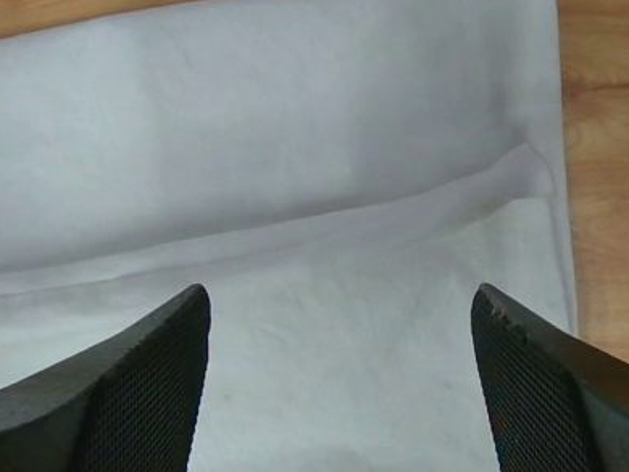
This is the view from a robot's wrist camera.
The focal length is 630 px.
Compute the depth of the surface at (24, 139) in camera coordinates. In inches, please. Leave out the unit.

10

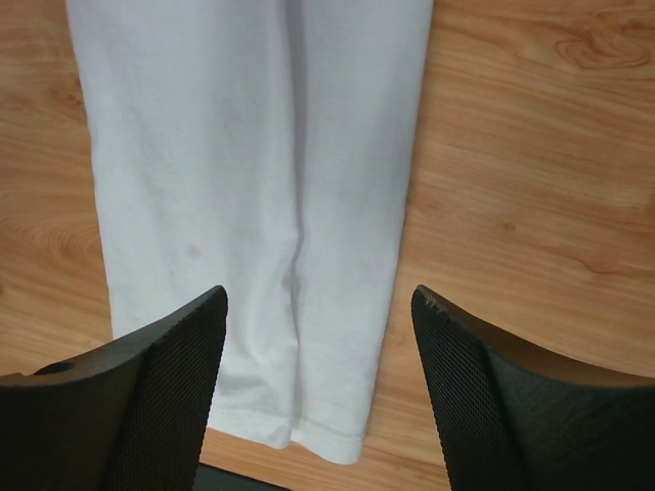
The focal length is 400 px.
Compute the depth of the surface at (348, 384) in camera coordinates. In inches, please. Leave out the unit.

11

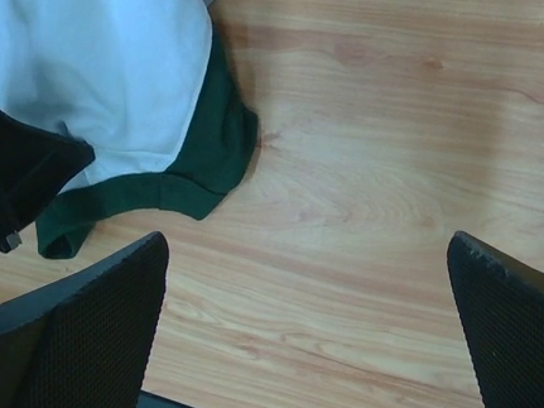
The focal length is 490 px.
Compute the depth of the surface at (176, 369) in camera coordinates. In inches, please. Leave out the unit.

15

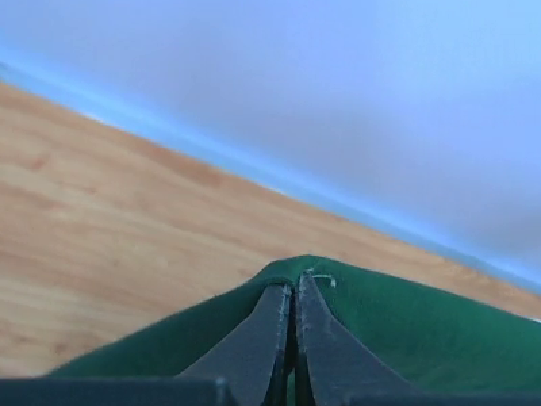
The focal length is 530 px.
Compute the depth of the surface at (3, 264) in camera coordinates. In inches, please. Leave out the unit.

19

